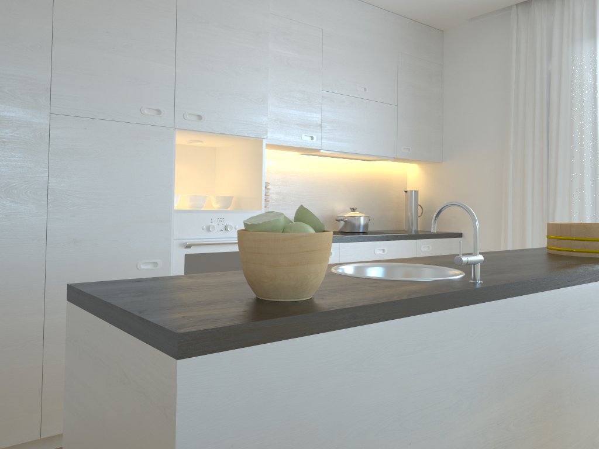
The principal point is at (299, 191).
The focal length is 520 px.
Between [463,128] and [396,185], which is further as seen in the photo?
[396,185]

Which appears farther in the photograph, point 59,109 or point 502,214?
point 502,214

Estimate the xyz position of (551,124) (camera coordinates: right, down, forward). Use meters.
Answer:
(1.79, -0.48, 3.67)

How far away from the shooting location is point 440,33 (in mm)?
4510

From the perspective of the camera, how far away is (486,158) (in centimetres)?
417

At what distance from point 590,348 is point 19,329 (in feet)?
7.33

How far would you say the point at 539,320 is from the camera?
4.81ft

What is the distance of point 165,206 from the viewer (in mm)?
2679

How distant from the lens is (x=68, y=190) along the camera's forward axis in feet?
7.81

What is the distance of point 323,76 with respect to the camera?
3643 mm

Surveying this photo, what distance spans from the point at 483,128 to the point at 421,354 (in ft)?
11.2

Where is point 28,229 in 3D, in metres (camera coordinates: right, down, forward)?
(-1.19, 0.17, 2.28)

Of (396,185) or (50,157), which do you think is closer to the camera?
(50,157)

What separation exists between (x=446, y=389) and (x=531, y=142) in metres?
3.07

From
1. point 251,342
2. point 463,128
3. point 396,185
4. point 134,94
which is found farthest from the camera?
point 396,185

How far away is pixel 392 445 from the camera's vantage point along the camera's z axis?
3.52 feet

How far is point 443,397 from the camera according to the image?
118 centimetres

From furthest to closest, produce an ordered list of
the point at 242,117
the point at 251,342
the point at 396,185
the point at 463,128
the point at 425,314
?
the point at 396,185 → the point at 463,128 → the point at 242,117 → the point at 425,314 → the point at 251,342

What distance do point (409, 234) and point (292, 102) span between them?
1368 mm

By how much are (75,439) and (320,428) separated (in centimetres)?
59

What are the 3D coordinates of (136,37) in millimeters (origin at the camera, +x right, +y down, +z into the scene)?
(-817, -773, 2595)

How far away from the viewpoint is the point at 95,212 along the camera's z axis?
2.46 meters

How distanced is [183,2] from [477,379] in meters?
2.34
